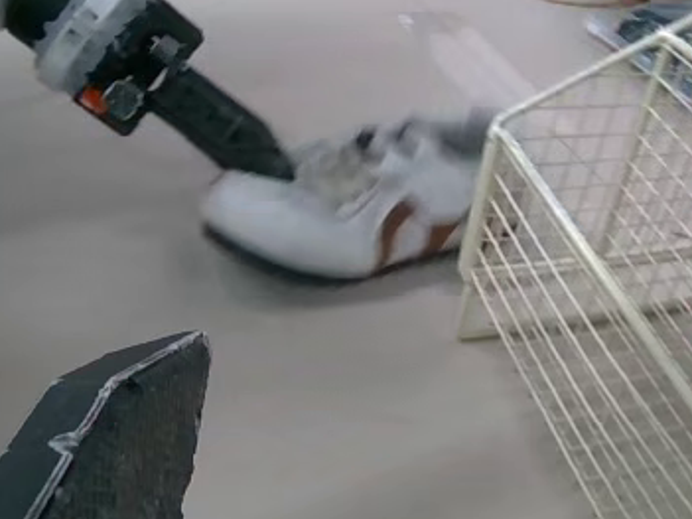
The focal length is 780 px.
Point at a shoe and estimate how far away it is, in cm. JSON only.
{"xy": [379, 200], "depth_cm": 35.0}
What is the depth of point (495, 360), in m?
0.331
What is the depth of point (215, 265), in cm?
34.8
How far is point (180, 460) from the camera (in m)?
0.091
